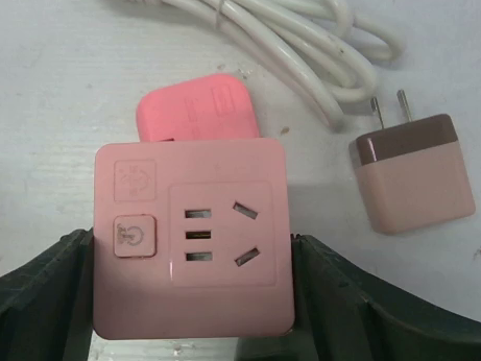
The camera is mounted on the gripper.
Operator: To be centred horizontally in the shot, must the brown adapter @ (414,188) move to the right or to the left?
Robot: left
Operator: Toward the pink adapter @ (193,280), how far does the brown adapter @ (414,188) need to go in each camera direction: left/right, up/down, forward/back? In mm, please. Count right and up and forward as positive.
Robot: -92, -26, -59
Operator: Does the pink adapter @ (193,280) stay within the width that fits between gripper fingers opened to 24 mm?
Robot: no
